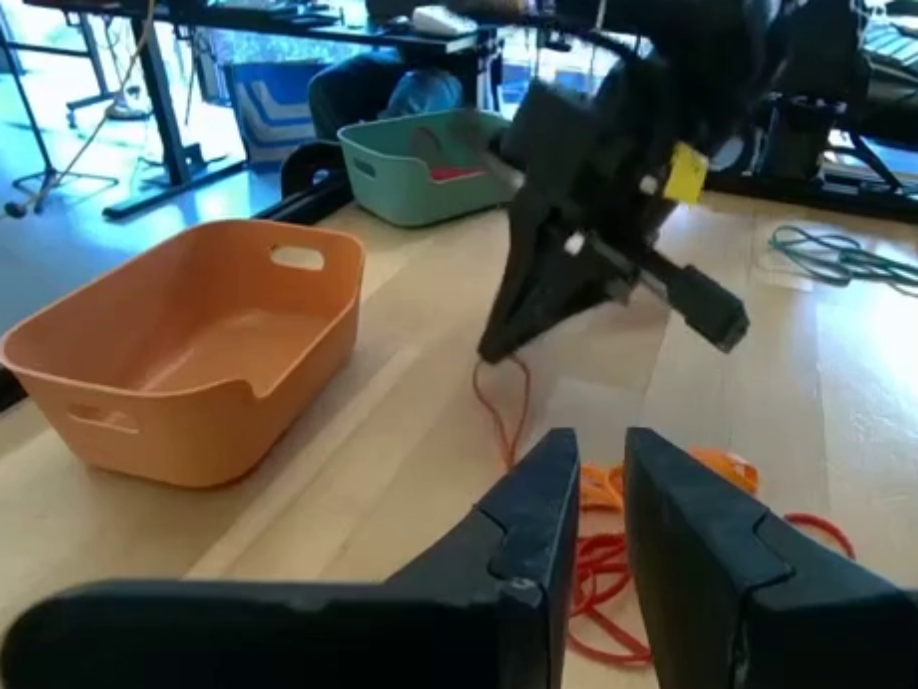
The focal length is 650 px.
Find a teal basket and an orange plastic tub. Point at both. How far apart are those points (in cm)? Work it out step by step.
Teal basket: pixel (406, 192), depth ≈ 49.3 cm
Orange plastic tub: pixel (176, 360), depth ≈ 33.6 cm
Difference across the image ≈ 15.3 cm
Depth difference = 49.3 − 33.6 = 15.7 cm
Distance = √(difference across the image² + depth difference²) = √(15.3² + 15.7²) = 21.9 cm
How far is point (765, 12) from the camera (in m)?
0.257
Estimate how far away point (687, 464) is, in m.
0.090
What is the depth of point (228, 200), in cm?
256.7
